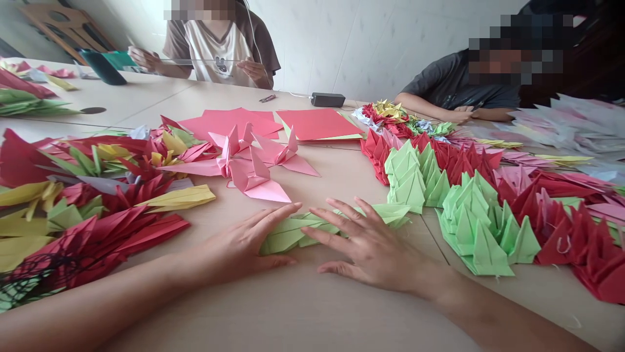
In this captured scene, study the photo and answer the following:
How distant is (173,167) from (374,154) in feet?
1.355

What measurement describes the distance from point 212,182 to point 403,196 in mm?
372

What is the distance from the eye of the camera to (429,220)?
293 millimetres

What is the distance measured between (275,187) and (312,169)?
0.114 m

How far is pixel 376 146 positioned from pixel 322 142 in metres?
0.146

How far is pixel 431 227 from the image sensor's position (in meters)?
0.281

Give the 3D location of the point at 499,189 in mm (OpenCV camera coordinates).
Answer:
(394, 34, 314)

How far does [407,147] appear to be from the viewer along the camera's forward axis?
33.3 centimetres

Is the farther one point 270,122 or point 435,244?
point 270,122

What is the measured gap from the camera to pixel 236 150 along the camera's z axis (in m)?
0.330

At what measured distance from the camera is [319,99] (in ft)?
1.994

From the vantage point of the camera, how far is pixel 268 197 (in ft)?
0.802

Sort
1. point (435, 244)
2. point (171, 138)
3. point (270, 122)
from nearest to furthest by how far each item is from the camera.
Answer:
point (435, 244) < point (171, 138) < point (270, 122)

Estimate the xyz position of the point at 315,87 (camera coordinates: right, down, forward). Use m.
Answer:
(0.084, -1.162, 1.516)

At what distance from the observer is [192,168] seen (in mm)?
273

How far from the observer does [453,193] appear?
0.285 metres

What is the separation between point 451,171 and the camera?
34.4 centimetres

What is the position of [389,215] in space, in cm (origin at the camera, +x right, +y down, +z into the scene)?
(13.3, 8.1, 24.7)

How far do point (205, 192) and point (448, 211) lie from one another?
0.436 m

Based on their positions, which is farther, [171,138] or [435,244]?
[171,138]

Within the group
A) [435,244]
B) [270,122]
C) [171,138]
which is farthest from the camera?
[270,122]

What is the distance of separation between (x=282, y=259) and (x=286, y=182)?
18.0 cm
